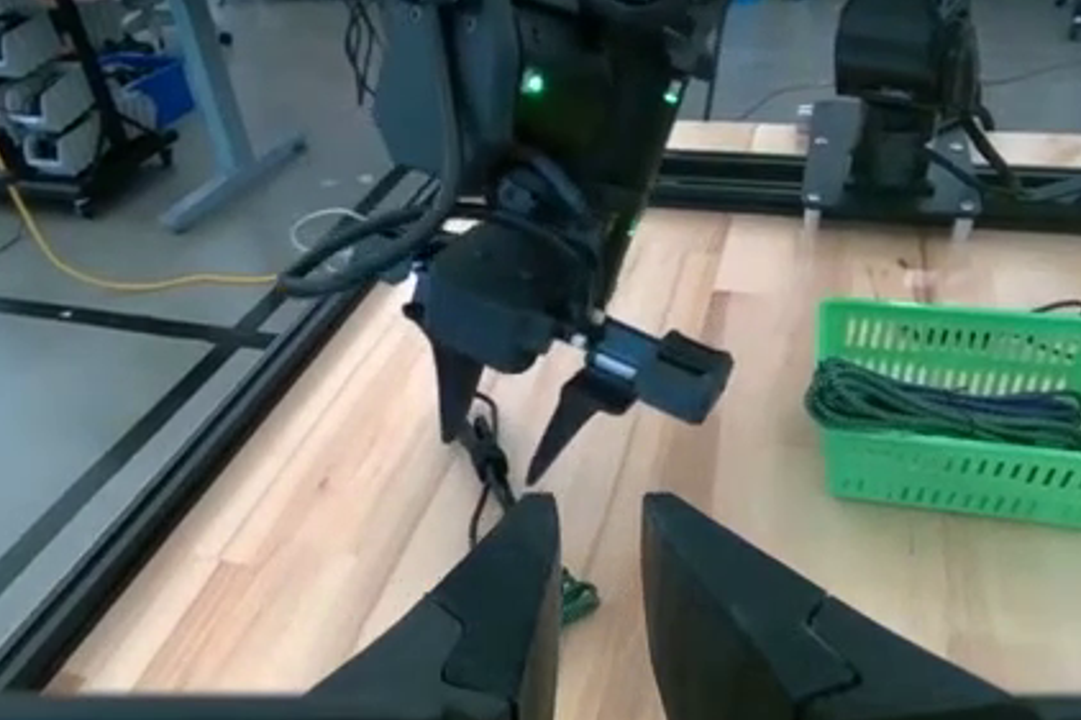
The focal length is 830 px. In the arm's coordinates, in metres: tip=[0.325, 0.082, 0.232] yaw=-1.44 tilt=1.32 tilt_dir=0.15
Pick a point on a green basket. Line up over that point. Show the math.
Green basket: pixel (979, 349)
Going straight down, the gripper lands: below the picture
Gap right in the picture ≈ 0.223 m
Gap up in the picture ≈ 0.307 m
Picture right, in the arm's axes = (cos(yaw), sin(yaw)) = (cos(-1.44), sin(-1.44)) = (0.130, -0.991)
Picture up, in the arm's axes = (-sin(yaw), cos(yaw)) = (0.991, 0.130)
Move = gap right · picture right + gap up · picture up = 0.223 · (0.130, -0.991) + 0.307 · (0.991, 0.130) = (0.333, -0.181) m
New position = tip + move = (0.325, 0.082) + (0.333, -0.181) = (0.658, -0.099) m
Distance to move = √(0.333² + (-0.181)²) = 0.379 m
Lined up to begin with (within 0.02 m)? 0.379 ≥ 0.02, so no
